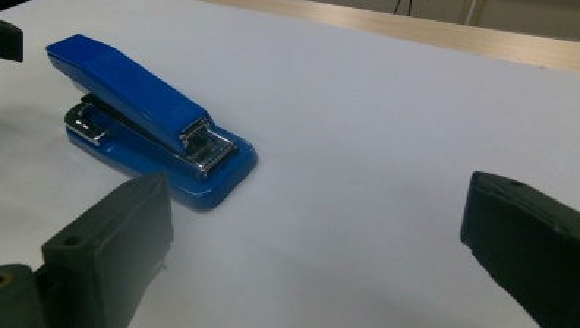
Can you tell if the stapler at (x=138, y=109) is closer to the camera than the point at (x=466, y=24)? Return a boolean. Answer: true
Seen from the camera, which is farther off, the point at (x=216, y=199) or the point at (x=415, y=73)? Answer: the point at (x=415, y=73)
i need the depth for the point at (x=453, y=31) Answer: 330 millimeters
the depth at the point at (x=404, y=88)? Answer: 228 millimeters
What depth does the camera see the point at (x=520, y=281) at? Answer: 74 millimeters
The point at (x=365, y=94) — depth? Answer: 227 millimeters
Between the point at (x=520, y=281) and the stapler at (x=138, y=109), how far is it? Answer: 167 millimeters
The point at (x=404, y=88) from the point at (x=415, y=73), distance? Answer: 22 millimeters
